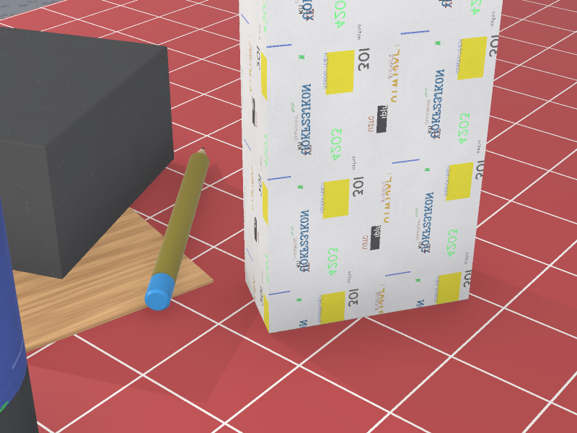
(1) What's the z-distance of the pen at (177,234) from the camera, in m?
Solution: 0.443 meters.
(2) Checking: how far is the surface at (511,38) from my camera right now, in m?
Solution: 0.700 meters.
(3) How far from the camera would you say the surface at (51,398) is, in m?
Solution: 0.364 meters.
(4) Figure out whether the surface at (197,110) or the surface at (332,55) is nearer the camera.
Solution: The surface at (332,55).
